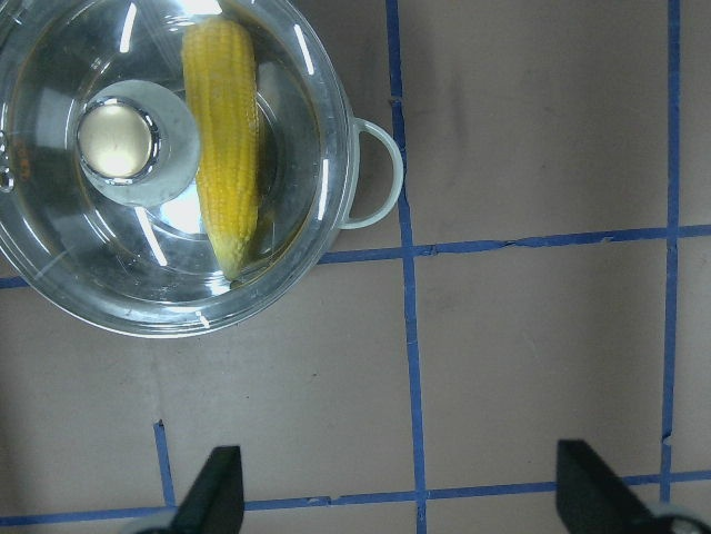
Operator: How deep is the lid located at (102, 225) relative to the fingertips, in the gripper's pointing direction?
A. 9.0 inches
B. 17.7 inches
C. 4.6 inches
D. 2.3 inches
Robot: A
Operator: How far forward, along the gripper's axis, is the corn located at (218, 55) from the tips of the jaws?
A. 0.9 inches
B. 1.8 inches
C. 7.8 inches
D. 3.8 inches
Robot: C
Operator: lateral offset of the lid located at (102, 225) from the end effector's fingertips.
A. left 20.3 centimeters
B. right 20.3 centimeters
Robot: A
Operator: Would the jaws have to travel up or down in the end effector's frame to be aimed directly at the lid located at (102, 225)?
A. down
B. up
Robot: B
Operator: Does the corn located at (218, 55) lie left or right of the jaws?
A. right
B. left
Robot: B
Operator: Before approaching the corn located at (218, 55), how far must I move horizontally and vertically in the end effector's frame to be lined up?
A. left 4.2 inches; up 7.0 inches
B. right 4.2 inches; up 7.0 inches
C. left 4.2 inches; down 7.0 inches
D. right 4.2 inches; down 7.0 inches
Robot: A
